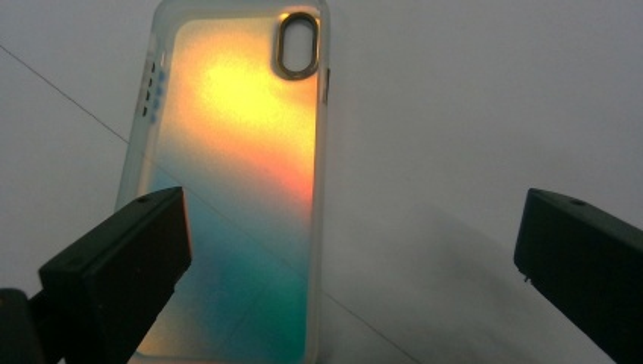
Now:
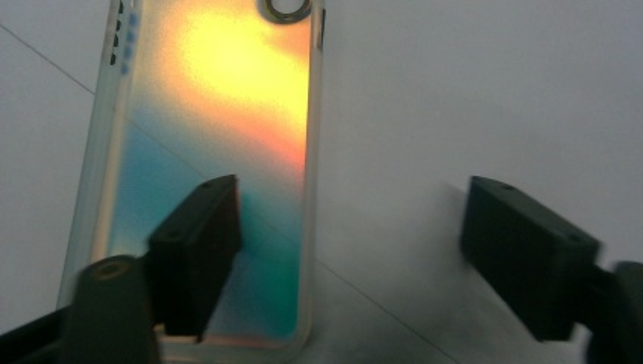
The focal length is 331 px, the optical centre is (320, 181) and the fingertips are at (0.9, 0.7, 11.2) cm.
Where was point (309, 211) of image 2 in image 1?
[316, 245]
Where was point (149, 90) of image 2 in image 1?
[174, 137]
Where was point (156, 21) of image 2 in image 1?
[183, 78]
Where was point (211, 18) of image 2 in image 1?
[230, 76]
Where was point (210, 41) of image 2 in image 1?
[228, 95]
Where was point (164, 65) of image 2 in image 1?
[188, 116]
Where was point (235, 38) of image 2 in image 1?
[251, 93]
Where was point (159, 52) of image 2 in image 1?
[185, 104]
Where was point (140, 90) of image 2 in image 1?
[166, 137]
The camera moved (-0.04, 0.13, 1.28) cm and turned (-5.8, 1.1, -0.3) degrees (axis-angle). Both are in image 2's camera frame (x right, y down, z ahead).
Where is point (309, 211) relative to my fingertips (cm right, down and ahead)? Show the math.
In image 1: (316, 245)
Lens distortion: small
Without the rotation = (316, 245) rotated by (5.8, -1.1, 0.3) degrees = (309, 211)
Shift in x = 309 - 309 = 0 px, too small to triangulate
Depth by eye ≈ 10.7 cm
Right of the camera = (x - centre x) · depth / focal length = (309 - 320) · 10.7 / 331 = -0.4 cm
Down from the camera = (y - centre y) · depth / focal length = (211 - 181) · 10.7 / 331 = 1.0 cm
Offset = (right, down, depth) - fingertips = (-0.4, 1.0, 10.7) - (0.9, 0.7, 11.2) = (-1.3, 0.3, -0.5) cm
Between the fingers? yes
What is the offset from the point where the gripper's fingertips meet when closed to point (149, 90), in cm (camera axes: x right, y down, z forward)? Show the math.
In image 1: (174, 137)
Lens distortion: small
Without the rotation = (174, 137) rotated by (5.8, -1.1, 0.3) degrees = (164, 101)
Shift in x = 164 - 149 = 15 px
Pixels from centre = 164 - 320 = -156 px
Depth = (focal length · move right - pixels from centre · move ahead) / shift = (331 · (-0.04) - (-156) · 1.28) / 15 = (-13.24 - (-199.68)) / 15 = 186.44 / 15 = 12.4 cm
Right of the camera = (x - centre x) · depth / focal length = (149 - 320) · 12.4 / 331 = -6.4 cm
Down from the camera = (y - centre y) · depth / focal length = (90 - 181) · 12.4 / 331 = -3.4 cm
Offset = (right, down, depth) - fingertips = (-6.4, -3.4, 12.4) - (0.9, 0.7, 11.2) = (-7.3, -4.1, 1.2) cm
Between the fingers? no
